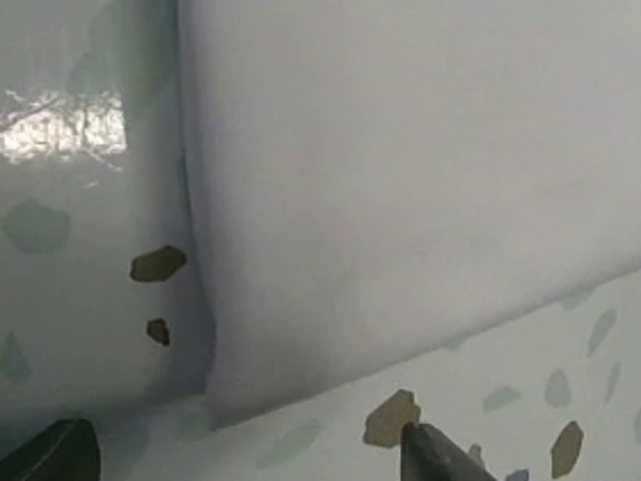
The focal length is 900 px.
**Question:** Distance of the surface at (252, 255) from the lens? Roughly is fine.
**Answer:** ~148 mm

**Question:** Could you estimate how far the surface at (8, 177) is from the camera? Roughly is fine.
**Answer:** ~127 mm

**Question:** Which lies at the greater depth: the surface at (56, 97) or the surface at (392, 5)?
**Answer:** The surface at (392, 5)

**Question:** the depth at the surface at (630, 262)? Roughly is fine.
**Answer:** ~215 mm

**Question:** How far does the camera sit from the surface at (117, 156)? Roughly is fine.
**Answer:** ~137 mm

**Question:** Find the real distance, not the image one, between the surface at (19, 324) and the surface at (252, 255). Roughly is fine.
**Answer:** ~39 mm

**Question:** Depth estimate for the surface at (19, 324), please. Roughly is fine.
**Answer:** ~135 mm

